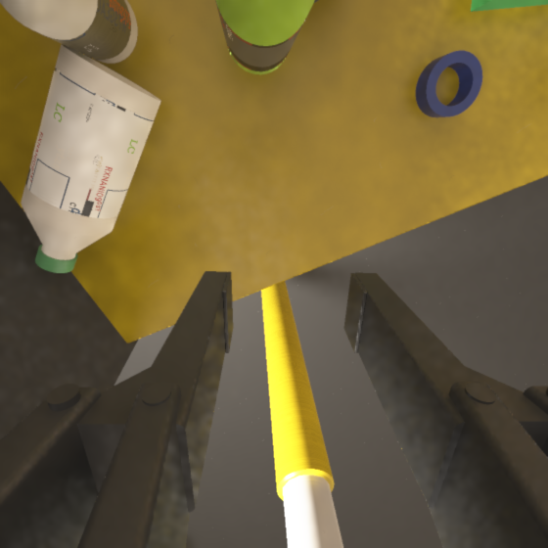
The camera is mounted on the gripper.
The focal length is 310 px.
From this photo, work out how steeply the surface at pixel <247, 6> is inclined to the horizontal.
Approx. 67°.
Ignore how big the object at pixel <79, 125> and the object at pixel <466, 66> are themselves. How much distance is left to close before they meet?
Approx. 9 in.
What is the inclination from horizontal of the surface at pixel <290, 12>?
Approx. 67°.
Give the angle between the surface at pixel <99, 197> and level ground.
Approx. 45°.
